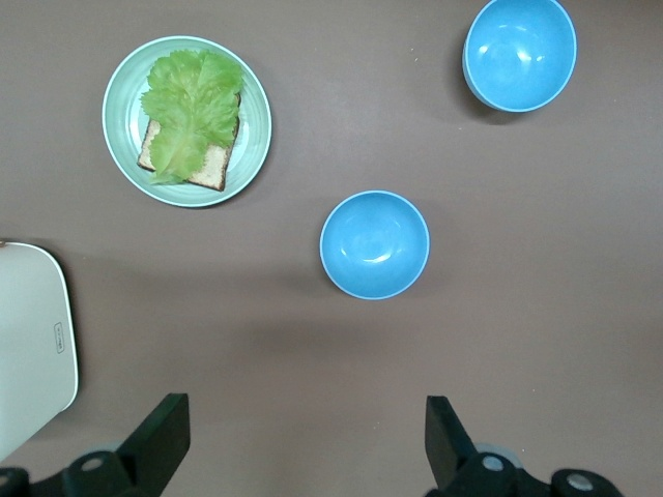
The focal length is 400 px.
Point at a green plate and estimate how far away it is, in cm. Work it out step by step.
Position in the image: (125, 119)
Edges: (186, 36), (186, 206)
Size in pixels = 206 − 36 = 170 px
Real size ≈ 20.0 cm
Depth = focal length × real size / size in pixels = 400 × 20.0 / 170 = 47.1 cm
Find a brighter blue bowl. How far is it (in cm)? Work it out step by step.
Position in the image: (374, 238)
Edges: (320, 245), (429, 245)
Size in pixels = 429 − 320 = 109 px
Real size ≈ 13.4 cm
Depth = focal length × real size / size in pixels = 400 × 13.4 / 109 = 49.2 cm
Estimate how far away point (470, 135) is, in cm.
52.9
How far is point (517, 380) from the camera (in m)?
0.59
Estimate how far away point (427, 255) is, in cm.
49.4
